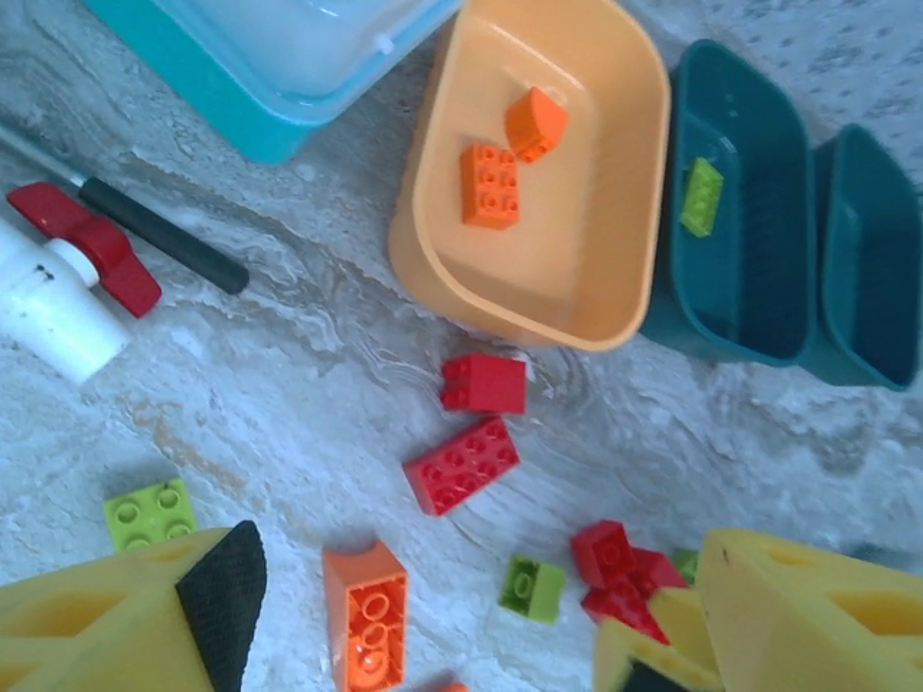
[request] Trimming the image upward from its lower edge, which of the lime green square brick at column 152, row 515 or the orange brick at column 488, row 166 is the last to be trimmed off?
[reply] the orange brick
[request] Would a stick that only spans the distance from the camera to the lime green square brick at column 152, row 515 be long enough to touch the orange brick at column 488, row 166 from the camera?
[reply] no
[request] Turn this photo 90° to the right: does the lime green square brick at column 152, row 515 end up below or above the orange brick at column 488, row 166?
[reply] above
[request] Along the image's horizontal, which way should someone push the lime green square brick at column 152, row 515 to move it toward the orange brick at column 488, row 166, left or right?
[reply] right
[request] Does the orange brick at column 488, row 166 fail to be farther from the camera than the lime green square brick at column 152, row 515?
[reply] no
